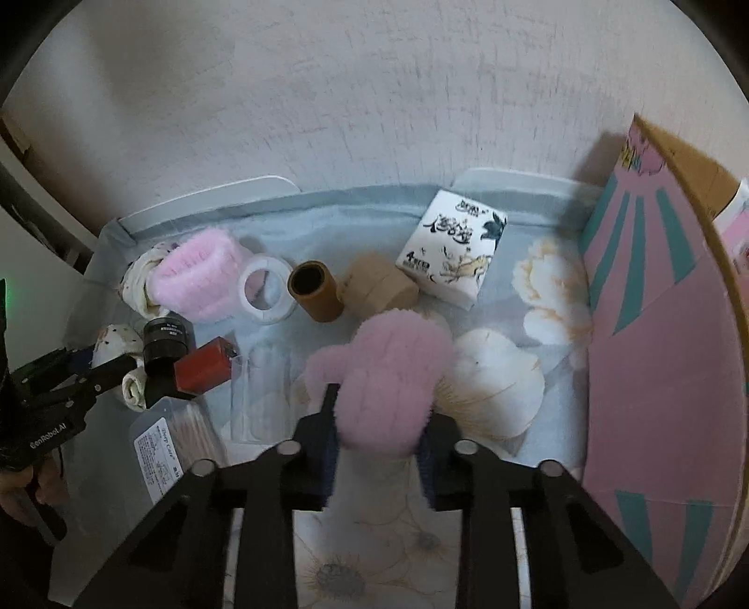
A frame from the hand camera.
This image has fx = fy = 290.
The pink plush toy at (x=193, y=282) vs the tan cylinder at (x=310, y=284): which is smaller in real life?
the tan cylinder
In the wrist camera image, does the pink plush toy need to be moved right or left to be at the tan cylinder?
right
